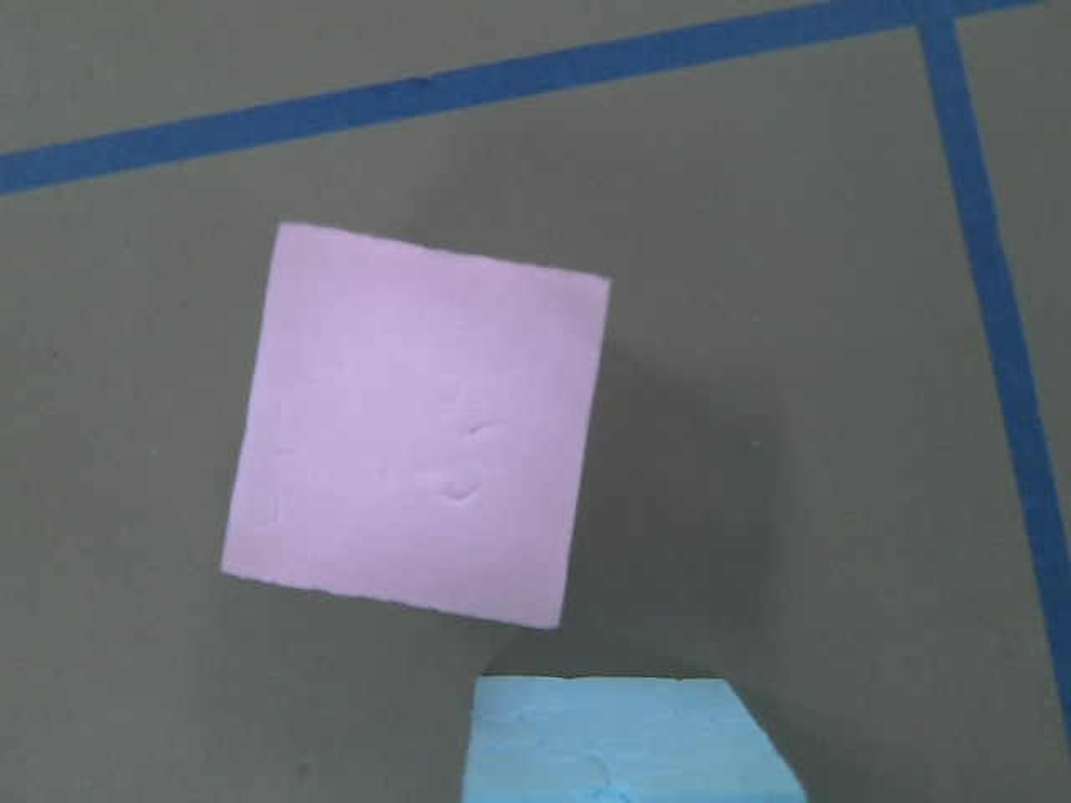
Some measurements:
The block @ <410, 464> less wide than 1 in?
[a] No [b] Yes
a
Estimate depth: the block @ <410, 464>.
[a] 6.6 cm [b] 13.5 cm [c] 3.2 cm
b
